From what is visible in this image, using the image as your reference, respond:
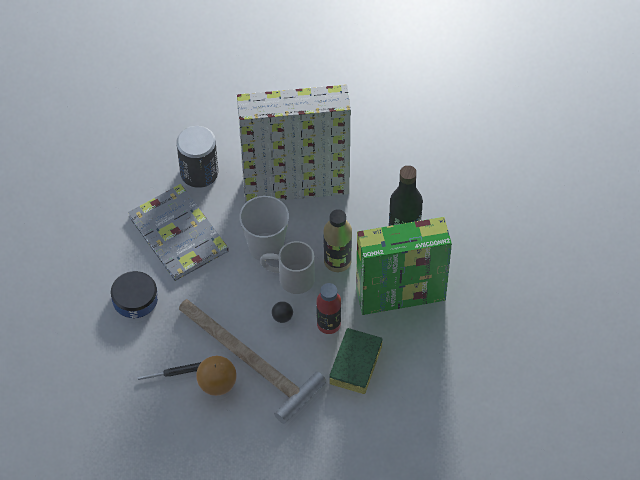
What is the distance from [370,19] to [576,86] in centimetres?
44.2

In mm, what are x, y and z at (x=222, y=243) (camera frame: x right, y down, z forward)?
(-183, 7, 3428)

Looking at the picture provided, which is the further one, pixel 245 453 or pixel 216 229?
pixel 216 229

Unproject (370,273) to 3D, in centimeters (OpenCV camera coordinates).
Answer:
(9.0, 5.9, 323.9)

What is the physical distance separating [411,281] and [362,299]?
97mm

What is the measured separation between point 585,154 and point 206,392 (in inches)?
35.12

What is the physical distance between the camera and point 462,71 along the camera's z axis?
3.656m

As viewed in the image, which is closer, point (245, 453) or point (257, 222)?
point (245, 453)

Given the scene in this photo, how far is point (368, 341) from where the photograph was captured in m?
3.298

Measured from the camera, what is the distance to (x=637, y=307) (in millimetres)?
3368

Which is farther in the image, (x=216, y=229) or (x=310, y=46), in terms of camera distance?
(x=310, y=46)

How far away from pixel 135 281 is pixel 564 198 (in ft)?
2.732

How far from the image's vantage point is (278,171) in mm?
3411

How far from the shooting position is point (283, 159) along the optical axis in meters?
3.379

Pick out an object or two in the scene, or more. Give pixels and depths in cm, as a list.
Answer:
- can (134,294): 334.8 cm
- bottle (337,242): 332.1 cm

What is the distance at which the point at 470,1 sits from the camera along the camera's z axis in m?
3.750

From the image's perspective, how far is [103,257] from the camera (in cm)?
343.1

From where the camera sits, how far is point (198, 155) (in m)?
3.420
